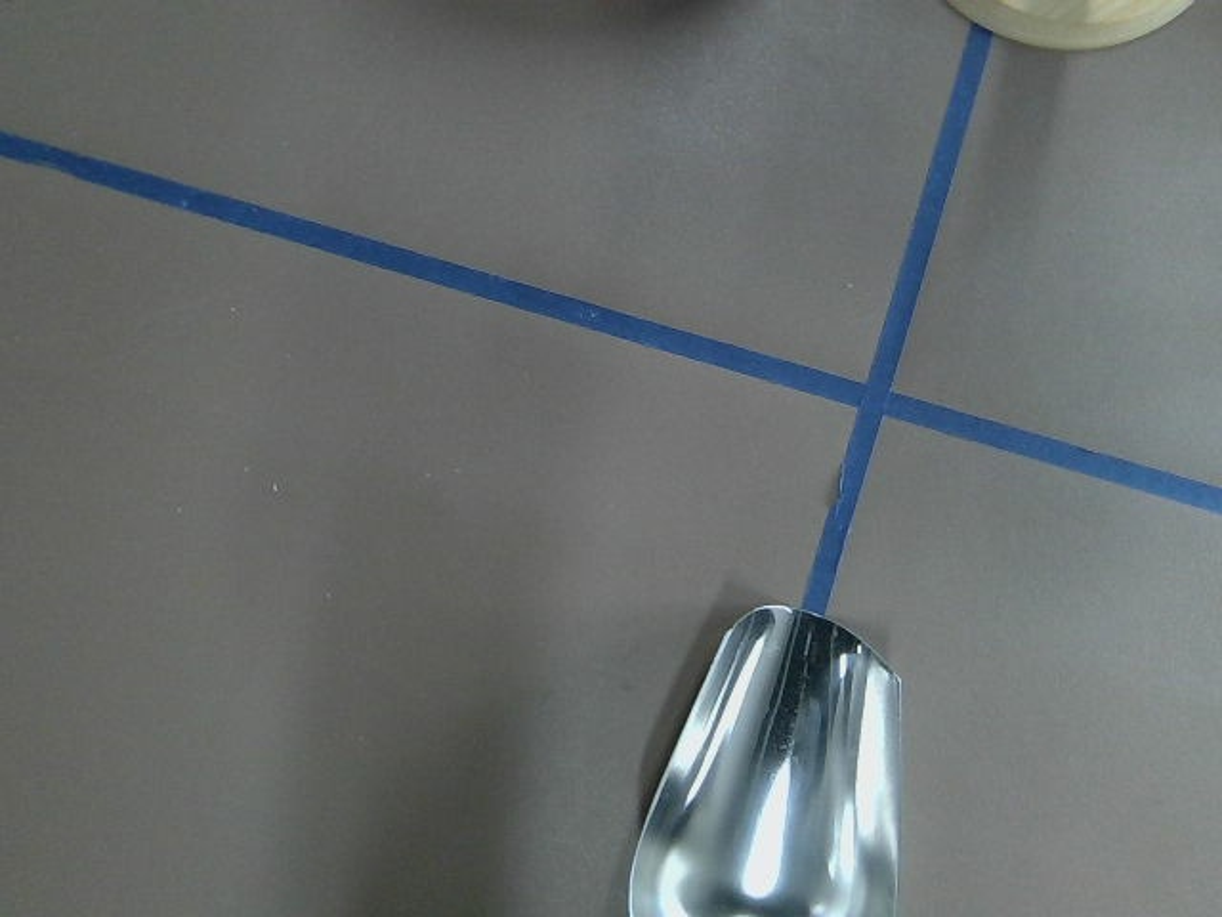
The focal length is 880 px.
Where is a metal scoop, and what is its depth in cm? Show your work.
Pixel: (774, 812)
Opposite edges: (671, 761), (900, 761)
Size in pixels = 900 - 671 = 229 px
True size ~ 8.9 cm
Depth = focal length * true size / size in pixels = 880 * 8.9 / 229 = 34.2 cm
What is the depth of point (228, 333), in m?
0.349
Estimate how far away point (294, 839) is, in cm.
34.6
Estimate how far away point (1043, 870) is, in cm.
35.1
